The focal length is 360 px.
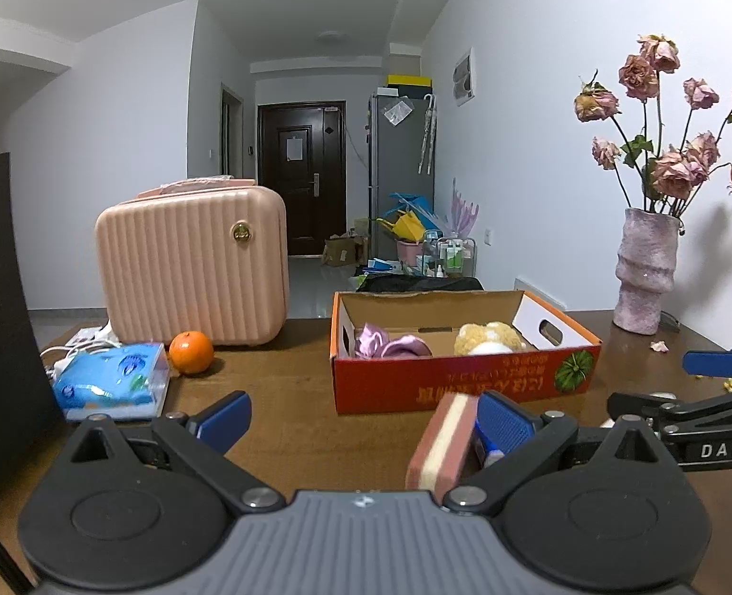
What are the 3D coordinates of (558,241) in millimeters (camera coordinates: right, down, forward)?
(735, -218, 1207)

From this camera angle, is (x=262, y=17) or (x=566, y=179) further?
(x=262, y=17)

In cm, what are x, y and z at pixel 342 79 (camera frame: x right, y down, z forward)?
(-30.3, -287.5, 406.3)

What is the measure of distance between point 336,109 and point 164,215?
451.7 centimetres

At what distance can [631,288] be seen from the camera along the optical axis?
551mm

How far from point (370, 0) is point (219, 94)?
1.661 metres

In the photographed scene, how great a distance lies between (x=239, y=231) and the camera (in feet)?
1.483

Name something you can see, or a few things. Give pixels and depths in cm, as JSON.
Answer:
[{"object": "pink sponge", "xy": [442, 443], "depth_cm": 22.7}]

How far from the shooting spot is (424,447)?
22.4 centimetres

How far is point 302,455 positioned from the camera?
1.005ft

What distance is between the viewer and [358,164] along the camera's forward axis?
453.0 cm

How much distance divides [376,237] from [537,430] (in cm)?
306.7

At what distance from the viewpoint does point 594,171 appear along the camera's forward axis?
937 mm

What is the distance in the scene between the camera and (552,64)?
102.4 centimetres

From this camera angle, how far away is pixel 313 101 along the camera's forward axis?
415.7 centimetres

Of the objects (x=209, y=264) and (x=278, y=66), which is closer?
(x=209, y=264)

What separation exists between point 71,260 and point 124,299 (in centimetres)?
299.7

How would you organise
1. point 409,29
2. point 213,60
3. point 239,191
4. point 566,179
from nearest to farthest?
point 239,191 < point 566,179 < point 213,60 < point 409,29
